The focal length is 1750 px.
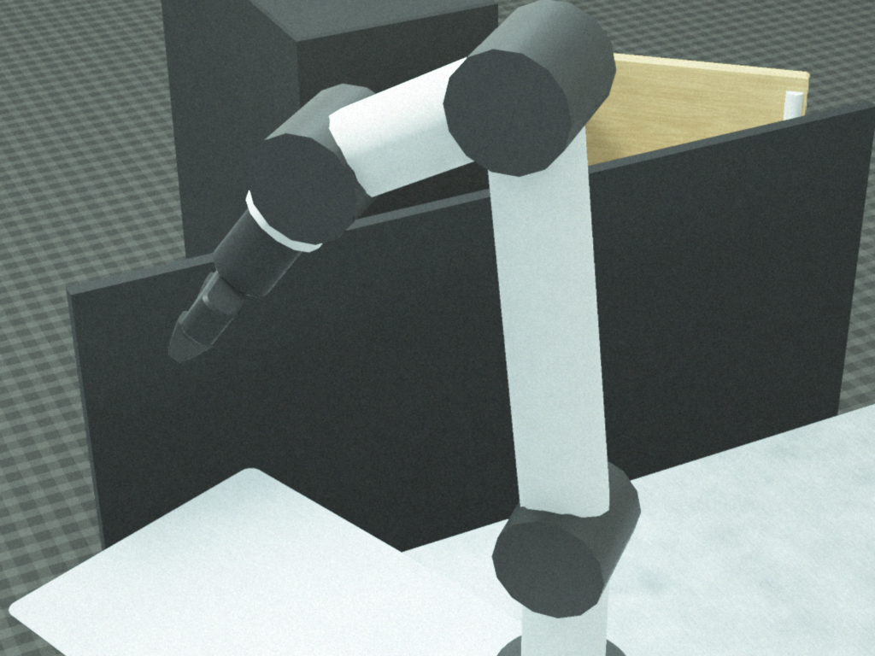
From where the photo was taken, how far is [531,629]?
1570 millimetres

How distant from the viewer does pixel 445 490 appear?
2300 mm

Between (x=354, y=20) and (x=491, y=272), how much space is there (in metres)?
0.54

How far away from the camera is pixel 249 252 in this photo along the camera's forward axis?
151.7 cm

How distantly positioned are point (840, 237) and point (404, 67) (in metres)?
0.67

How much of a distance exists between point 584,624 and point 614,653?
0.363 ft

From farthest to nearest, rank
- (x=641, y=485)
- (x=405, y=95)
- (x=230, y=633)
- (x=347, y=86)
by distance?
(x=641, y=485) → (x=230, y=633) → (x=347, y=86) → (x=405, y=95)

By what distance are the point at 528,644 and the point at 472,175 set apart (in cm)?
122.6

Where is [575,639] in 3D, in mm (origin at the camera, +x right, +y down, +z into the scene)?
(123, 277, 1555)

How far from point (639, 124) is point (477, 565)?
4.427ft

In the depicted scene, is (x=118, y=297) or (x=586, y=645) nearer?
(x=586, y=645)

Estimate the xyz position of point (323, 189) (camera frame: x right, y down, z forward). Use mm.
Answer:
(-94, -115, 1444)

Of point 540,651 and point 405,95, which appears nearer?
point 405,95

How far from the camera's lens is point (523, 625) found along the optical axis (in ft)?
5.21

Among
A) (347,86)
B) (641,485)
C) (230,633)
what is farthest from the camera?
(641,485)

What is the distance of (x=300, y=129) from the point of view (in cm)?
143.7

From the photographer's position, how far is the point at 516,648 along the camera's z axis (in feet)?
5.42

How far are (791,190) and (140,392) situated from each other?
0.91 metres

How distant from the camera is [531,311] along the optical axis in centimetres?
139.4

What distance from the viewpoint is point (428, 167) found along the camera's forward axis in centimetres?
140.0

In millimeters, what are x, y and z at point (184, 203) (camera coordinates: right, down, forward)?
(-461, -227, 3186)

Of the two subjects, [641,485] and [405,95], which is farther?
[641,485]

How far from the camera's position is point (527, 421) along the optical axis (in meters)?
1.45
